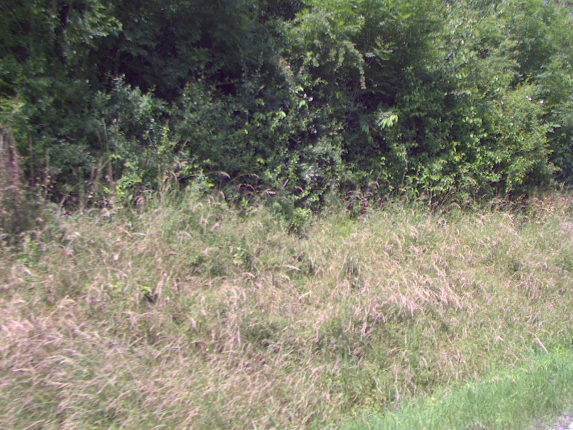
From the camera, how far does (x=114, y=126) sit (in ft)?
24.4

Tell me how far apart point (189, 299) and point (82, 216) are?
168 cm

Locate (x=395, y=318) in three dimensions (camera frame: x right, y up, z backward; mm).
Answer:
(1308, -1194, -6722)

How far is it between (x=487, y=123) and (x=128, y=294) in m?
10.0

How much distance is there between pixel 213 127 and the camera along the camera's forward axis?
8.36m

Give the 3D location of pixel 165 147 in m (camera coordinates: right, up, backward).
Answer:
(-1.58, 0.84, -7.43)

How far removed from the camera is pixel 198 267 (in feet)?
19.5

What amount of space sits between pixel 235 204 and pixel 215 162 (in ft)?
2.29

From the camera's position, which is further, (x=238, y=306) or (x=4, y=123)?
(x=4, y=123)

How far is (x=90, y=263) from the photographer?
5.91m

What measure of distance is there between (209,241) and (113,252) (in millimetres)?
1559

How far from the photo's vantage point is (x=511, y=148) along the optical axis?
1298 centimetres

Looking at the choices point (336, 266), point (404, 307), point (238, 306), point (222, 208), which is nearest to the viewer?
point (238, 306)

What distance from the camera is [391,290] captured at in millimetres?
7450

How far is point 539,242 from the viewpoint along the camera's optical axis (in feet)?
39.4

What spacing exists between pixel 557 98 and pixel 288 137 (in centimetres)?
901

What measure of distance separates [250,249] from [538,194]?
1019 centimetres

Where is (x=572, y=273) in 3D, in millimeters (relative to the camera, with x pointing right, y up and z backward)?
(5532, -1093, -10856)

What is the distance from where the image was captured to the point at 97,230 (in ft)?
20.0

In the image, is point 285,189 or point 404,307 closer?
point 404,307

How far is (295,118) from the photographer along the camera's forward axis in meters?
9.15

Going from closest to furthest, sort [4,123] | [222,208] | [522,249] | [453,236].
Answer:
1. [4,123]
2. [222,208]
3. [453,236]
4. [522,249]

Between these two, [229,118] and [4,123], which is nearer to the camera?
[4,123]
